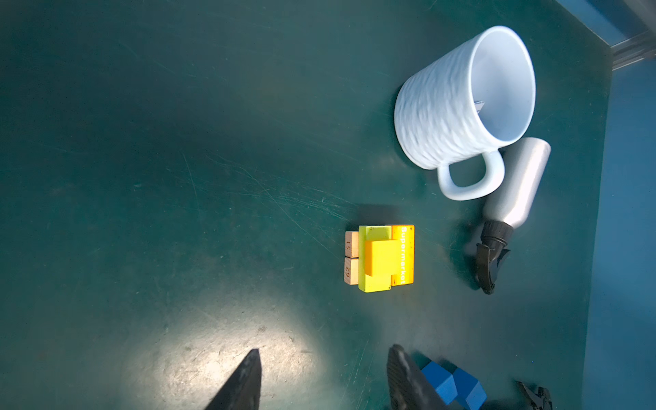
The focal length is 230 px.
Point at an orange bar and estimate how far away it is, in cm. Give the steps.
Position in the image: (407, 248)
Edge pixels: (402, 284), (403, 225)
Size in the image = sqrt((403 - 402)^2 + (284 - 225)^2) = 59 px
Real size ≈ 5.7 cm
Distance from the camera = focal length * real size / size in the image = 230 * 5.7 / 59 = 22.2 cm
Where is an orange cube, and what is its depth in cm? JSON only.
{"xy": [381, 257], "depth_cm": 20.9}
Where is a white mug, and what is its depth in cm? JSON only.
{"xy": [458, 103], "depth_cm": 19.0}
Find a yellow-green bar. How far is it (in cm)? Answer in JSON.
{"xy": [373, 284], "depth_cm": 22.2}
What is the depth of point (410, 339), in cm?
28.0
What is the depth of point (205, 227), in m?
0.191
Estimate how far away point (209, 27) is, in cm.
18.6
